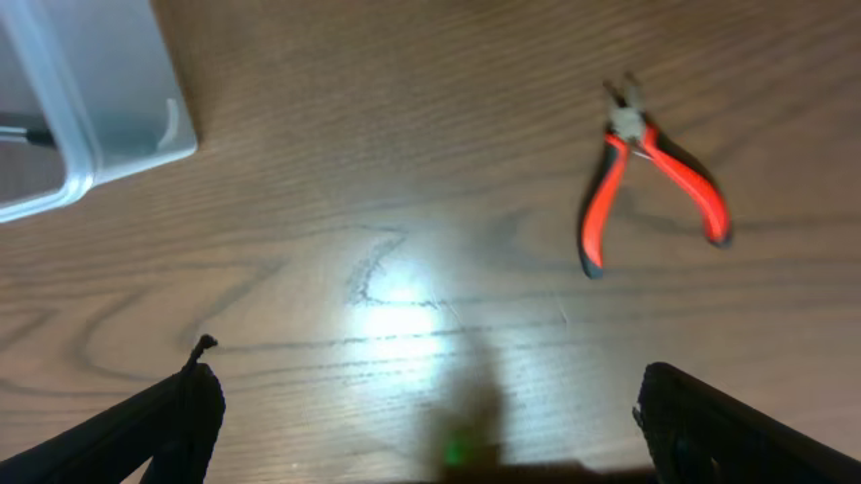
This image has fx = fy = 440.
How far forward of the tool tip is the container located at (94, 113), along the tool axis? Give it in millimetres. No need to be exact. Answer in JSON.
Answer:
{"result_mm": 122}
Sideways and up-down adjustment to point the claw at the container? Give it in millimetres. No need to be exact. Answer in JSON. Use signs: + is right and down.
Answer:
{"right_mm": -146, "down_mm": -43}
